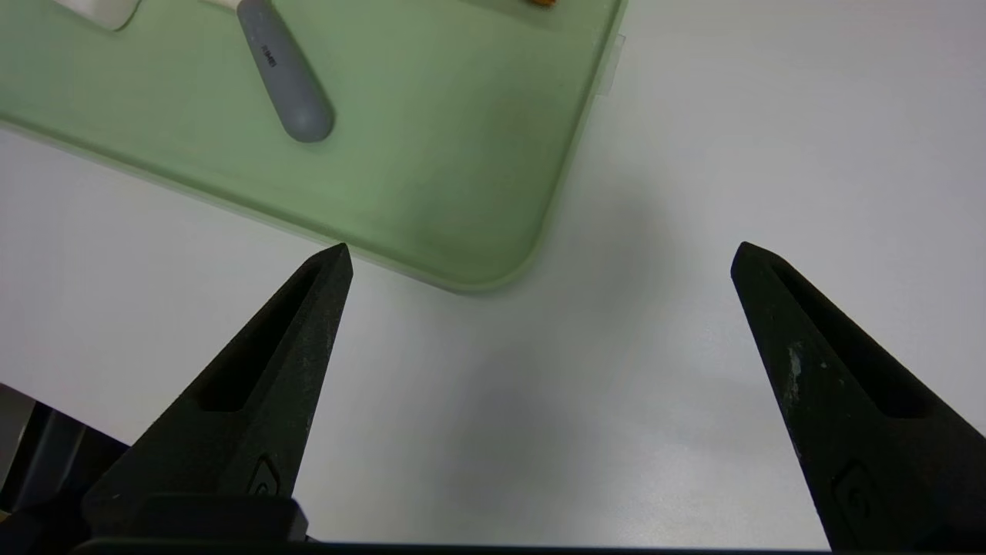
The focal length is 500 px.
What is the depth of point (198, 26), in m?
0.280
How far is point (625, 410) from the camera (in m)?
0.226
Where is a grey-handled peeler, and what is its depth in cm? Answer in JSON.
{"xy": [283, 72], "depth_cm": 24.3}
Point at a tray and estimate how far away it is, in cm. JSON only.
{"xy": [432, 153], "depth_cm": 24.9}
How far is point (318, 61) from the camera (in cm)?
26.5
